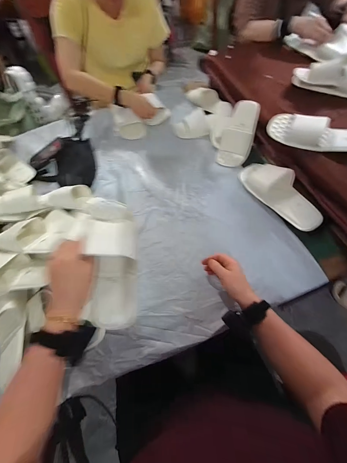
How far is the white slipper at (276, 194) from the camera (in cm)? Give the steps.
Opposite edges: (245, 166), (321, 224)
True size across the line of sight: about 27.7 cm
Size in pixels = sqrt((321 - 245)^2 + (224 - 166)^2) = 96 px
Focal length: about 220 px
Depth = focal length * true size / size in pixels = 220 * 27.7 / 96 = 63.5 cm
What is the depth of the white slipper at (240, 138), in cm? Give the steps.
Opposite edges: (245, 100), (230, 167)
True size across the line of sight: about 23.3 cm
Size in pixels = sqrt((245 - 230)^2 + (167 - 100)^2) = 69 px
Depth = focal length * true size / size in pixels = 220 * 23.3 / 69 = 74.3 cm
